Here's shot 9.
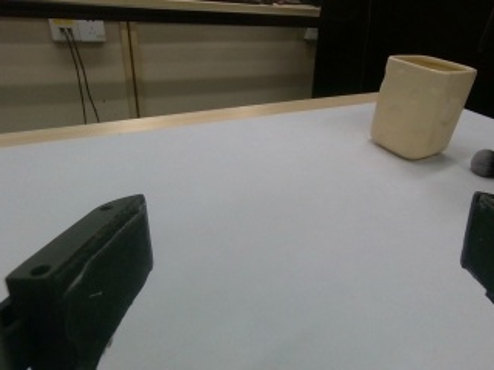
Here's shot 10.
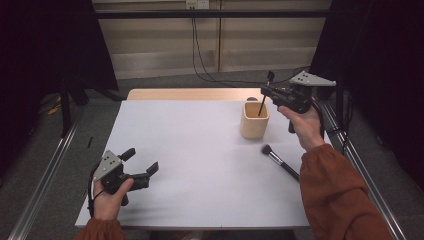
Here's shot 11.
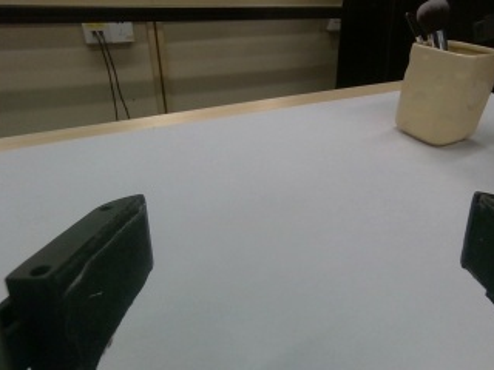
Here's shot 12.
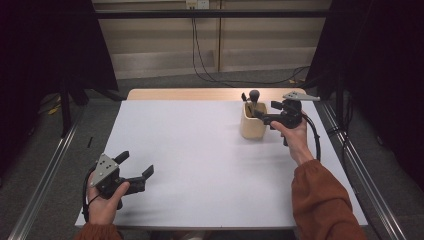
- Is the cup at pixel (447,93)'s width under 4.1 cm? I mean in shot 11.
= No
